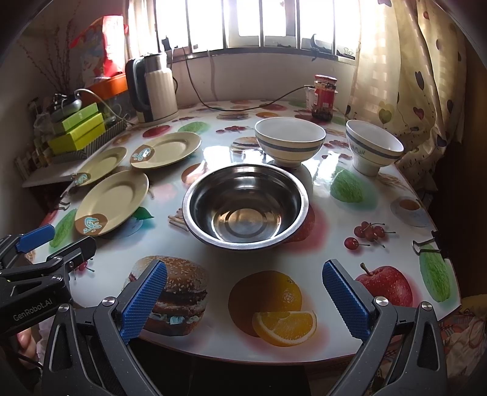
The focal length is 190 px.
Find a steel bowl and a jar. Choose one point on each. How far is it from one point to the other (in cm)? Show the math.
Steel bowl: pixel (246, 207), depth ≈ 22.9 cm
Jar: pixel (324, 97), depth ≈ 41.8 cm
Offset across the image ≈ 37.3 cm
Depth offset = 41.8 − 22.9 = 18.9 cm
Straight-line distance = √(offset across the image² + depth offset²) = √(37.3² + 18.9²) = 41.8 cm
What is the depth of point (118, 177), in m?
0.285
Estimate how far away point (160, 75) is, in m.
0.416
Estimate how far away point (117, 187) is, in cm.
27.5
